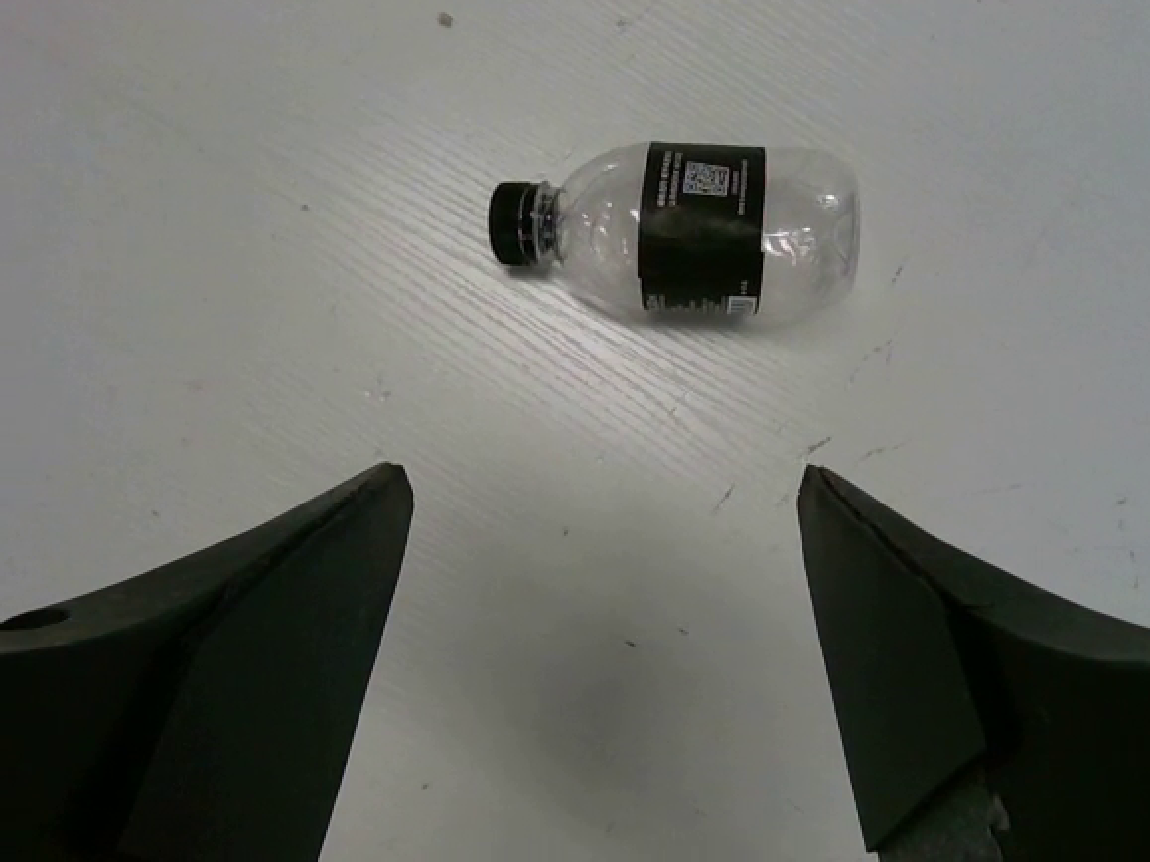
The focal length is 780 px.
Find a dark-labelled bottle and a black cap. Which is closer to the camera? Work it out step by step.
Dark-labelled bottle: pixel (660, 227), depth ≈ 26.6 cm
Black cap: pixel (513, 245), depth ≈ 29.4 cm
Comparison: 26.6 < 29.4
Closer to the camera: dark-labelled bottle
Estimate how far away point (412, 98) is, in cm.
31.9
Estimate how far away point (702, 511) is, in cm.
31.7
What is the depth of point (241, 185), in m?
0.31
